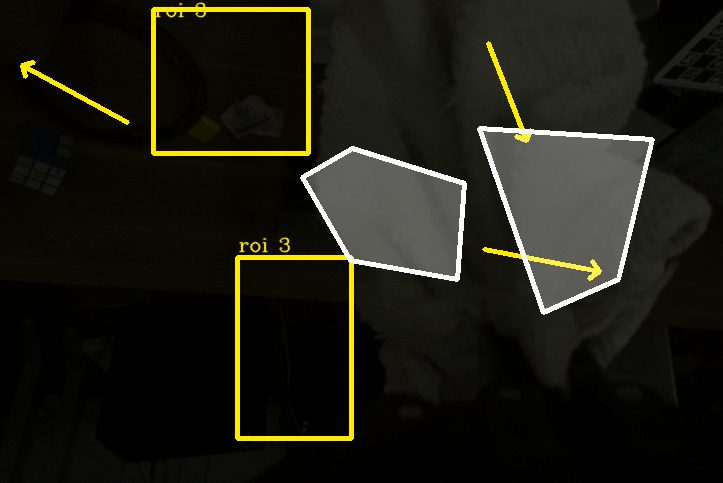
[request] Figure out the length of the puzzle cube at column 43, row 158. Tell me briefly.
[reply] I'd say 8.3 centimeters.
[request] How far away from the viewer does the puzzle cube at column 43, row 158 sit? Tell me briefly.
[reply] Depth: 89.2 centimeters.
